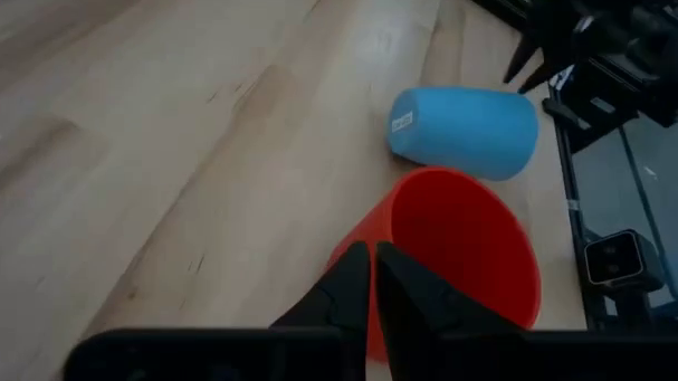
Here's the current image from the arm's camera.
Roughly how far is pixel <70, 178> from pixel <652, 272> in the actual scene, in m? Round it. Somewhere around 0.42m.
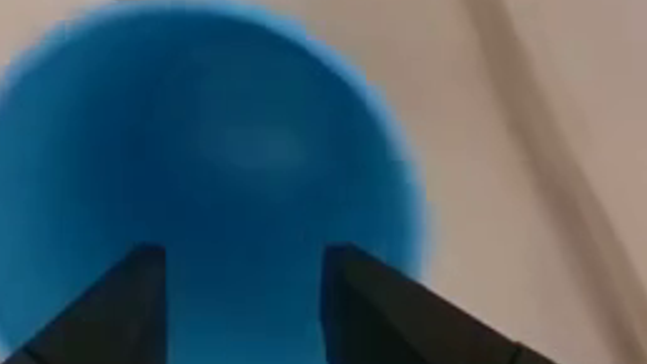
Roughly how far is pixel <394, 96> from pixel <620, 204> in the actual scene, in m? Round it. Somewhere around 0.07m.
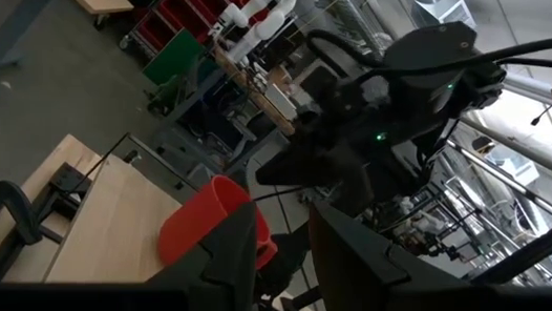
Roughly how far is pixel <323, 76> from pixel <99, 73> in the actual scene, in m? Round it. Somewhere around 2.94m.
